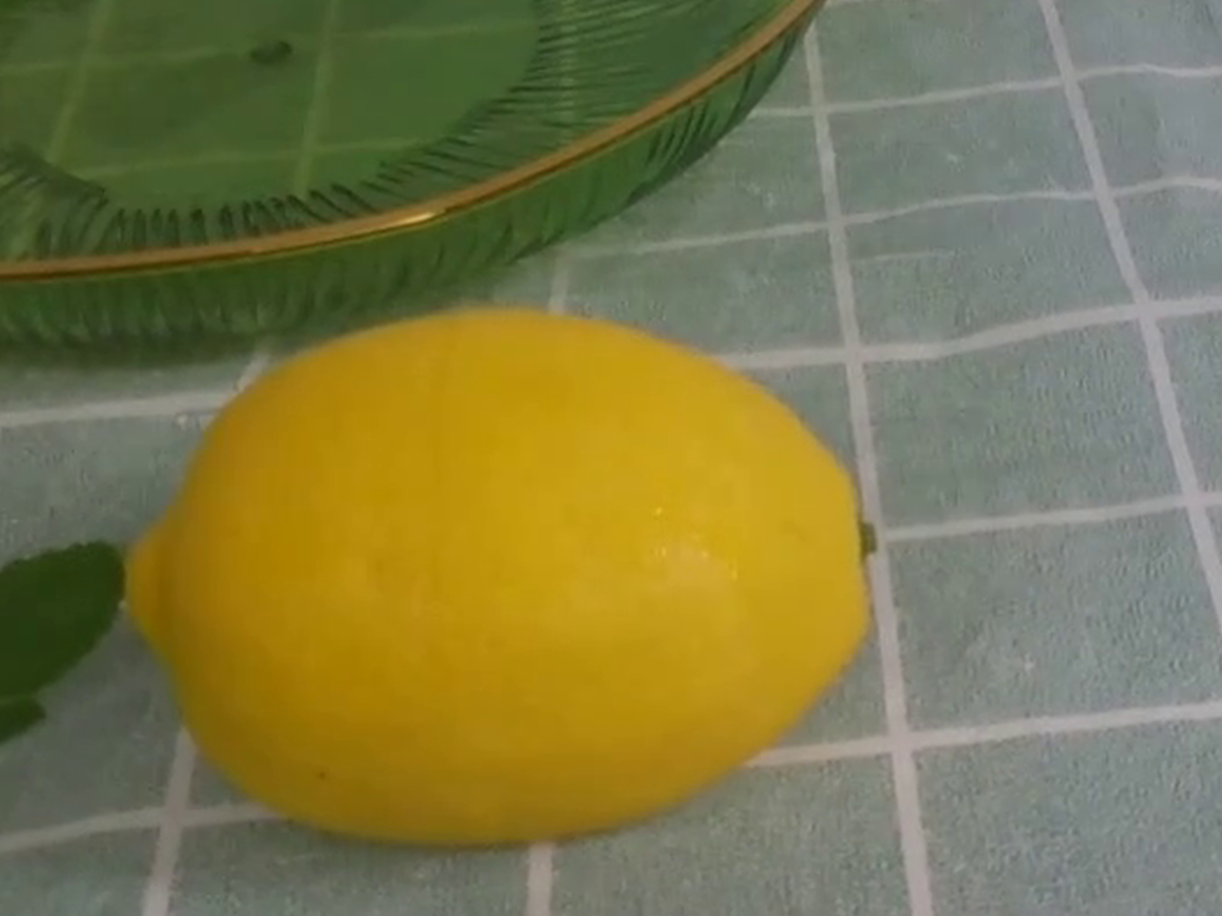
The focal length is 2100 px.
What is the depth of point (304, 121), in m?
0.399
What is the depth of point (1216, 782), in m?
0.271
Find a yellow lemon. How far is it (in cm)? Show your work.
Location: (495, 569)
Endpoints: (133, 616), (859, 535)
Apparent size = sqrt((859 - 133)^2 + (616 - 535)^2) = 731 px
Actual size ≈ 8.6 cm
Distance = focal length * actual size / apparent size = 2100 * 8.6 / 731 = 24.7 cm
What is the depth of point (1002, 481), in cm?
31.6
